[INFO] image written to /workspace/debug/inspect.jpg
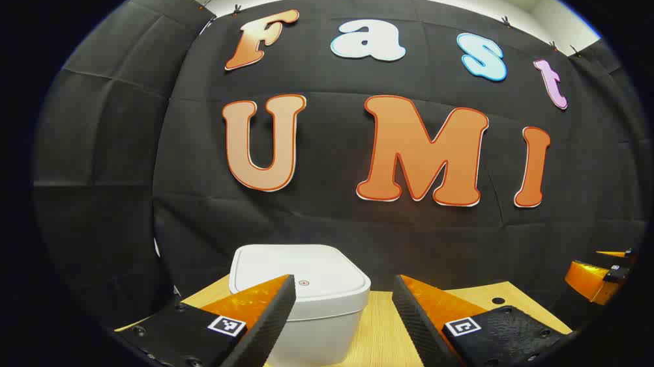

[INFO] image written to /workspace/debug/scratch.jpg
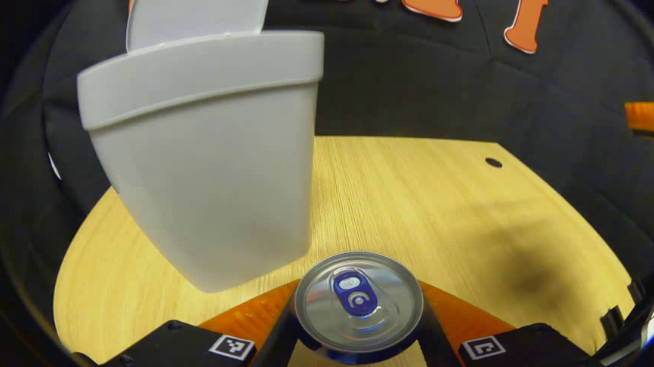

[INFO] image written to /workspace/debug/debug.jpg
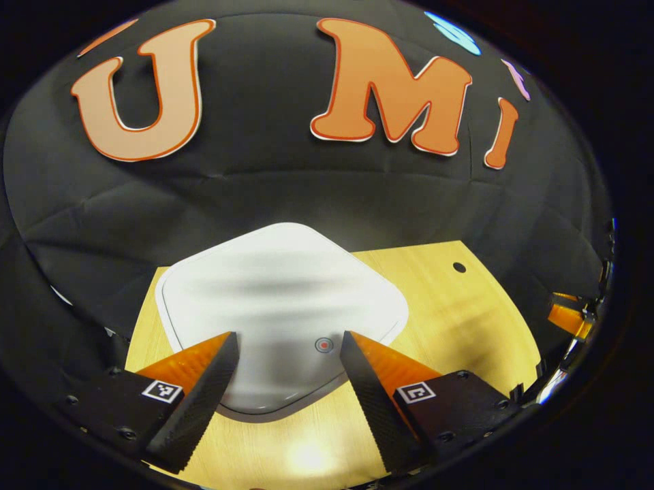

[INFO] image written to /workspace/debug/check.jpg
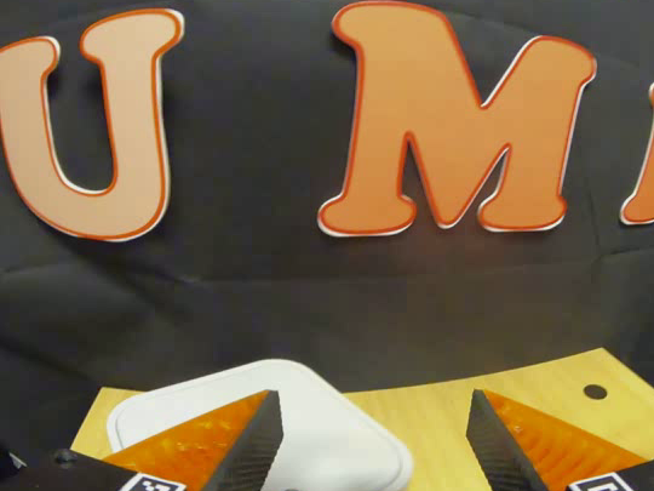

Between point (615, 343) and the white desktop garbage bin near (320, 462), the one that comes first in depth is the white desktop garbage bin near (320, 462).
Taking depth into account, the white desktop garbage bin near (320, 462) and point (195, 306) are 0.341 metres apart.
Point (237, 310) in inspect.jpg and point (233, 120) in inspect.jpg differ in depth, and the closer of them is point (237, 310) in inspect.jpg.
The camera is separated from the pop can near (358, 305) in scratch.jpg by 0.104 metres.
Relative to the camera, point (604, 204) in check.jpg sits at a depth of 0.525 metres.
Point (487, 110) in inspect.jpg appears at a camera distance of 0.459 metres.
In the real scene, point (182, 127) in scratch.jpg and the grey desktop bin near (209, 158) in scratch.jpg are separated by 0.038 metres, point to point.
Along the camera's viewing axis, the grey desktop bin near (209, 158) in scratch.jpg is 0.176 metres out.
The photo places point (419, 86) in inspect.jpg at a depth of 0.498 metres.
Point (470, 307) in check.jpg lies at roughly 0.593 metres from the camera.
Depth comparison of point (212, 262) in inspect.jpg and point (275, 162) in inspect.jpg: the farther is point (212, 262) in inspect.jpg.
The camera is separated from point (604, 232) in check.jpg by 0.555 metres.
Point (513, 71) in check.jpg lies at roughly 0.400 metres from the camera.
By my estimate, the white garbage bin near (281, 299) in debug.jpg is 0.208 metres from the camera.
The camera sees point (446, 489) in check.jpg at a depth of 0.475 metres.
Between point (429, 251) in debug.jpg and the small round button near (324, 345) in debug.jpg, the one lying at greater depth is point (429, 251) in debug.jpg.
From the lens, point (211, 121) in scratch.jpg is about 0.159 metres away.
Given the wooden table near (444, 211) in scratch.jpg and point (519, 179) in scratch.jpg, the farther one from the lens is point (519, 179) in scratch.jpg.
